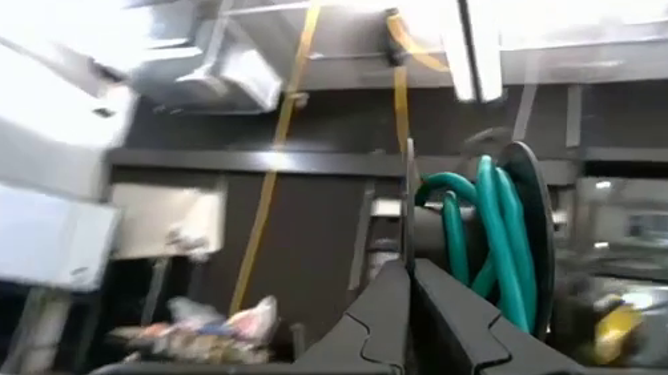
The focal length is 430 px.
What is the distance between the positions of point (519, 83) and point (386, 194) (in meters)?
1.504

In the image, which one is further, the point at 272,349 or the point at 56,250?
the point at 56,250

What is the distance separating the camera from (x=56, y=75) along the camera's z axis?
12.937 ft

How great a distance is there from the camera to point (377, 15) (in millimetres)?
3323

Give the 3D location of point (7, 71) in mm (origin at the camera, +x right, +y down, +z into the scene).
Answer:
(-2756, -981, 3803)

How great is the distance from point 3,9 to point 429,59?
11.284ft

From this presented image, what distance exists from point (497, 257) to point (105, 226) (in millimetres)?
4867

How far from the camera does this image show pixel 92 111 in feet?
13.822

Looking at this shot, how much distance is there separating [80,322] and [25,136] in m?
1.857

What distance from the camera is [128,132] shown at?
4779mm

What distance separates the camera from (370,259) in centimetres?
344.5

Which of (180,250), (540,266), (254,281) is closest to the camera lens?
(540,266)

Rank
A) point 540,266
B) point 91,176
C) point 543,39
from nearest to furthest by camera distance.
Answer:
point 540,266 < point 543,39 < point 91,176

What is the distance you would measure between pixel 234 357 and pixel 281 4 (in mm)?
2616

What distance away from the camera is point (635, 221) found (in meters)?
3.166

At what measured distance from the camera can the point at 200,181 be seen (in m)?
4.223

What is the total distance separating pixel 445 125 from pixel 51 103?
142.44 inches

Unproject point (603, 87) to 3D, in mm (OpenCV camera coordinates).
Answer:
(2200, -821, 3400)

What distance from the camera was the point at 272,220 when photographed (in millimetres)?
3805

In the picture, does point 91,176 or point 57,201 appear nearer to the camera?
point 57,201

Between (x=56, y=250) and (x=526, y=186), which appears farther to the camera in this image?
(x=56, y=250)

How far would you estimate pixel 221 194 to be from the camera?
13.372 feet

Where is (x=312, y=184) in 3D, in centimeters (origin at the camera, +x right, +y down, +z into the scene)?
(-18.5, -2.6, 377.0)
